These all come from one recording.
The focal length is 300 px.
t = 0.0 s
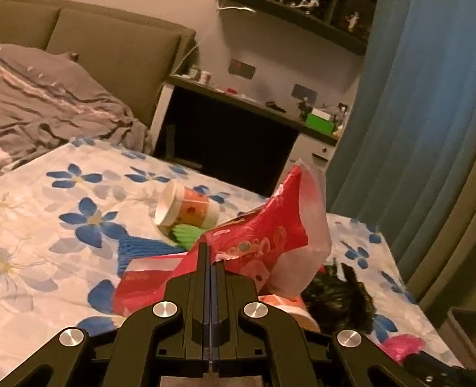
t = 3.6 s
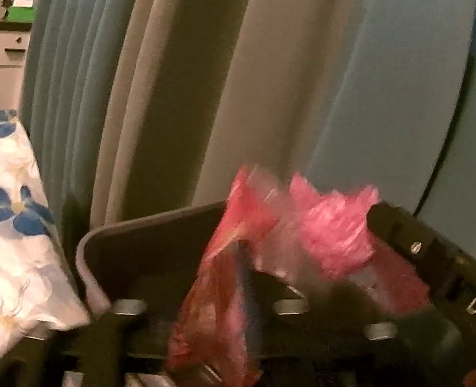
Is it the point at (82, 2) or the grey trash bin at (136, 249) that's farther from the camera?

the point at (82, 2)

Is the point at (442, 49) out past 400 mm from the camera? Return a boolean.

false

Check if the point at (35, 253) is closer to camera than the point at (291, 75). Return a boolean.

true

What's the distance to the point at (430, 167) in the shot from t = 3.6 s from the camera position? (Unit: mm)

240 mm

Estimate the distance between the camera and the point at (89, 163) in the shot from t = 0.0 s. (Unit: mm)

533 mm

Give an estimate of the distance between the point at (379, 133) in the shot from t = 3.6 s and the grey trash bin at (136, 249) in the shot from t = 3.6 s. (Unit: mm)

259 mm

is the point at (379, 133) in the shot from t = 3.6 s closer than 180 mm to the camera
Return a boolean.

false

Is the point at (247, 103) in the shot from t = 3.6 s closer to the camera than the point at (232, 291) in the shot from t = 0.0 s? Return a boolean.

false

